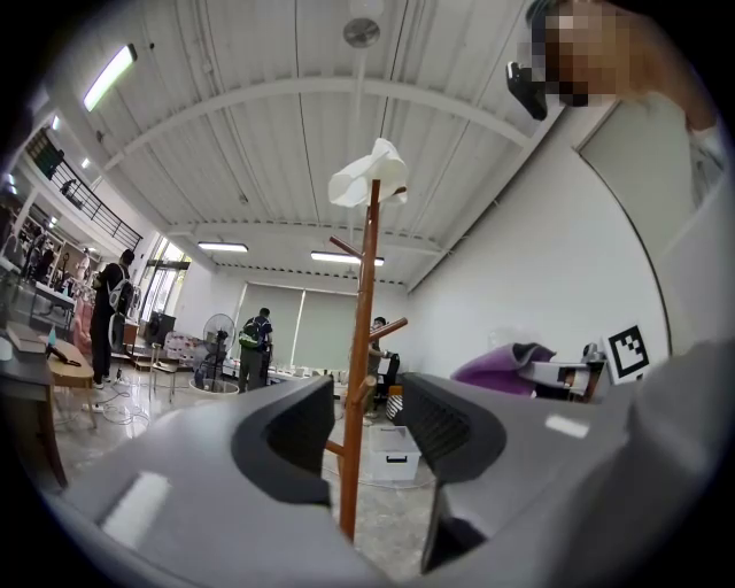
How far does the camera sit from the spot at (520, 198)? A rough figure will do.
Maybe 50 inches.

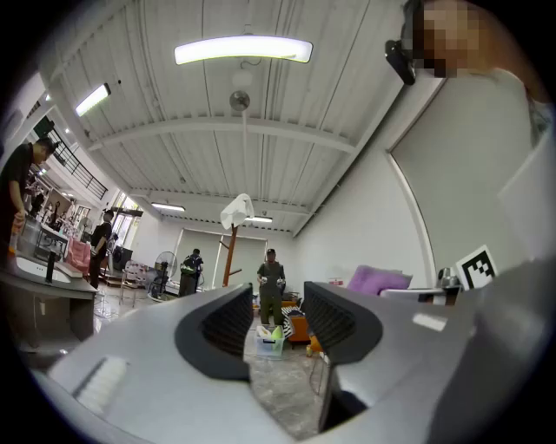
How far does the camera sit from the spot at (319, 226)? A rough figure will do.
Maybe 117 inches.

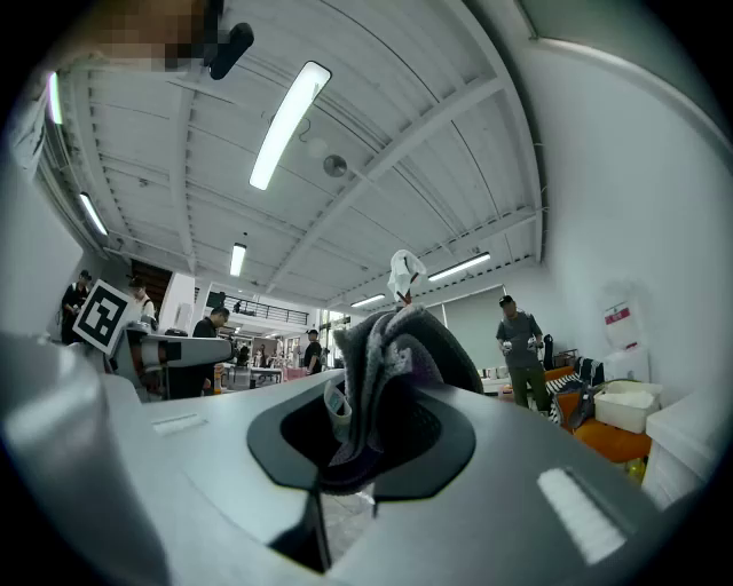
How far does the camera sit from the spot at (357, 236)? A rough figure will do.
Maybe 102 inches.

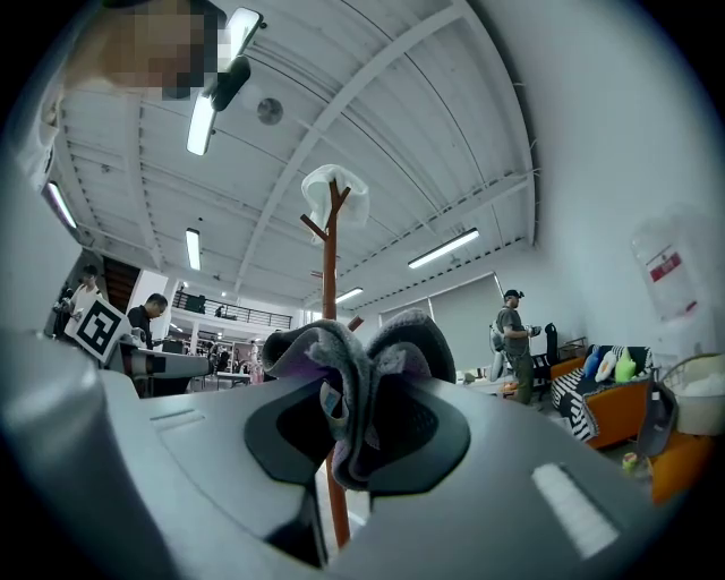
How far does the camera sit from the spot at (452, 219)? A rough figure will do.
Maybe 82 inches.

